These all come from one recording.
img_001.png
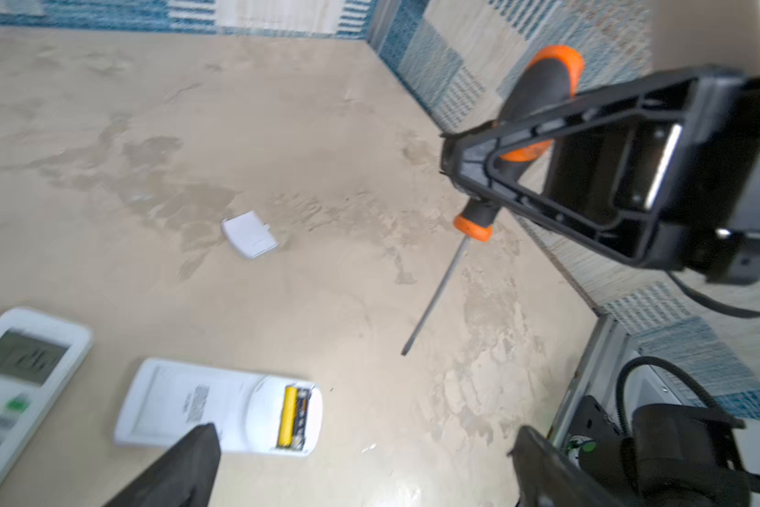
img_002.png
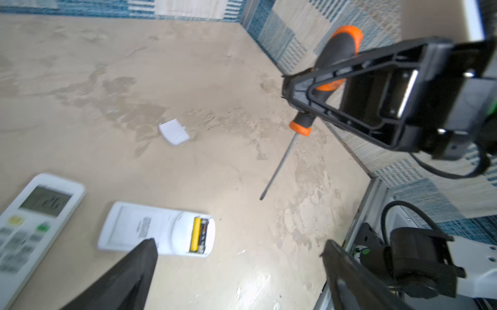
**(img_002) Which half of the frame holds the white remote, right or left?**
left

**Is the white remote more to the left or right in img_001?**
left

